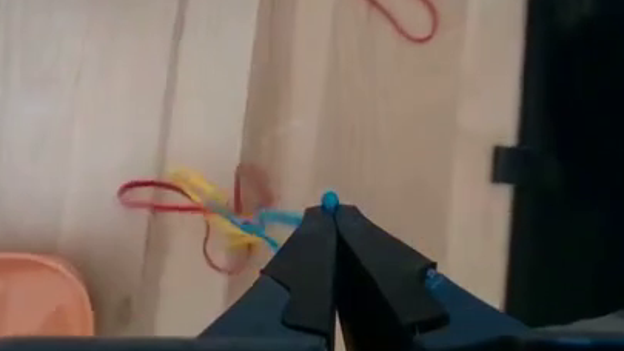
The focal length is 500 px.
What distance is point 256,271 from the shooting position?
29.5 centimetres

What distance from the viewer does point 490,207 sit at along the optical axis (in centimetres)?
34.0

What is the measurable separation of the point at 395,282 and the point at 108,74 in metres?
0.245

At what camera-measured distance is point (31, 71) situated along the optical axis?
0.258 meters

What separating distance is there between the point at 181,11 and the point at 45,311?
181 millimetres

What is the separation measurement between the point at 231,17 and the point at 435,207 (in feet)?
0.572

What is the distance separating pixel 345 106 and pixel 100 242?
0.536ft

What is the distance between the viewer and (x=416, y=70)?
0.324 m

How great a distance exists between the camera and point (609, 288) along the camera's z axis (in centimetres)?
36.9

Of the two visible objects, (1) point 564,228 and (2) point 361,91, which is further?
(1) point 564,228

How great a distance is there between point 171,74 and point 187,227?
0.088 m

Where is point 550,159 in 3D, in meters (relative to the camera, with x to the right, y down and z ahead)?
(0.163, -0.012, 0.352)

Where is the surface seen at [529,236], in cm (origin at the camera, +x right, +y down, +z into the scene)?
(14.6, 4.1, 34.8)

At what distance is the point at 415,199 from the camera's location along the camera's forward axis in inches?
12.75

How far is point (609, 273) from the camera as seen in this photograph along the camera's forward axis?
1.212 ft

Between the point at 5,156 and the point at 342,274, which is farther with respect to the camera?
the point at 5,156

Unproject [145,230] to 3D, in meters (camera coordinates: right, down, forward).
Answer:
(-0.093, 0.031, 0.276)

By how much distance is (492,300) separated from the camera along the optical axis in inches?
13.39

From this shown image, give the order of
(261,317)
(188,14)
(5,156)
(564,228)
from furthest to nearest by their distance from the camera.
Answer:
(564,228), (188,14), (5,156), (261,317)

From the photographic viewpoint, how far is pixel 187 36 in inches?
11.11

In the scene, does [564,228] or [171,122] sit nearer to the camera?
[171,122]

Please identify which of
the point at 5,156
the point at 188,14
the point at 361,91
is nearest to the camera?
the point at 5,156
